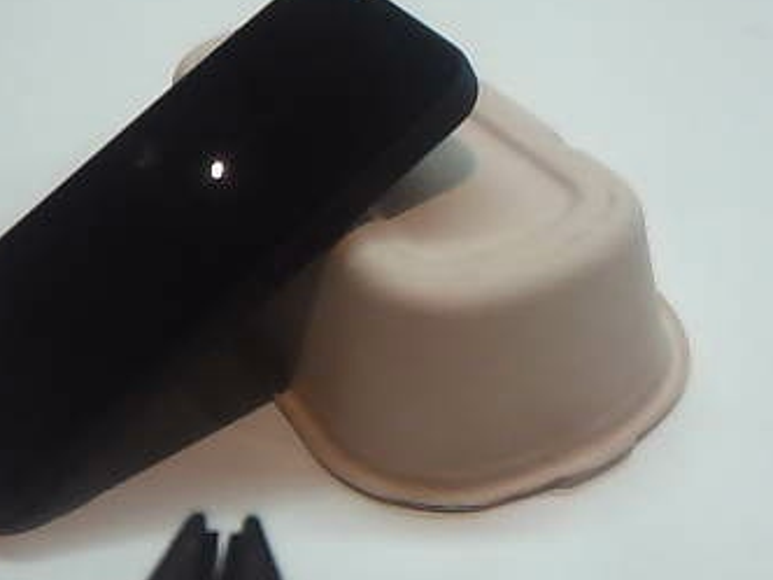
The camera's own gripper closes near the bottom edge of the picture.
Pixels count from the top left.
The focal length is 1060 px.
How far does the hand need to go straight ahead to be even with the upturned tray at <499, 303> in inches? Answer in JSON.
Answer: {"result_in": 5.0}
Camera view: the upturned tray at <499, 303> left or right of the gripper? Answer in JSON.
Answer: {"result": "right"}
